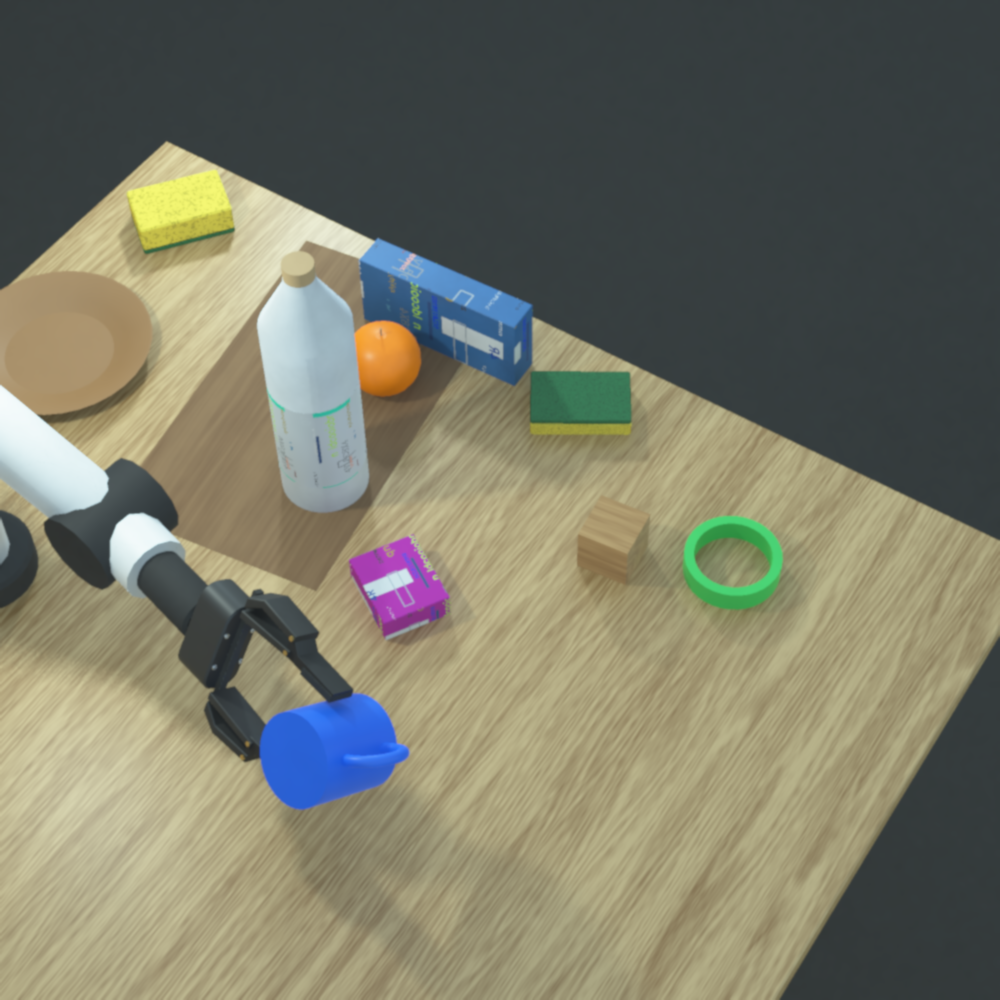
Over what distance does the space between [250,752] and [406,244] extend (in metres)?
1.650

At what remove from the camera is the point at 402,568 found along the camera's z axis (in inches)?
75.08

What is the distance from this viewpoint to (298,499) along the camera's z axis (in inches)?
77.94

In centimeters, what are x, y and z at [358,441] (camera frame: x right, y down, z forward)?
(-13.8, -5.7, 193.4)

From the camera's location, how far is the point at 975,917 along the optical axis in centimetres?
248.1

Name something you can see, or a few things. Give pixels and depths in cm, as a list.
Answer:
- bottle (313,389): 183.4 cm

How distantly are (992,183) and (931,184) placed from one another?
3.95 inches

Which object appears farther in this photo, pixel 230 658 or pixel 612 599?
pixel 612 599

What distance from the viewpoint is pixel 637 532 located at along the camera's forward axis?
190.1 cm

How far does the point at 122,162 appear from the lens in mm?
3320

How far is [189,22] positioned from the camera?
11.601 ft

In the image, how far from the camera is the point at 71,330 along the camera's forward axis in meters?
2.131

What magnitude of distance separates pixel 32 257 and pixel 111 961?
1737 millimetres

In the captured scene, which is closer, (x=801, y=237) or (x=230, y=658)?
(x=230, y=658)

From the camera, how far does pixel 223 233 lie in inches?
87.34

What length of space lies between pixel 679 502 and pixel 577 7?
179.5 cm

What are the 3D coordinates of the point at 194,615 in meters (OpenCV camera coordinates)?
(-0.260, 0.098, 1.687)

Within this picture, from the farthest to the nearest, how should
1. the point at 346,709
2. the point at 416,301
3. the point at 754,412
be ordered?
the point at 754,412 → the point at 416,301 → the point at 346,709
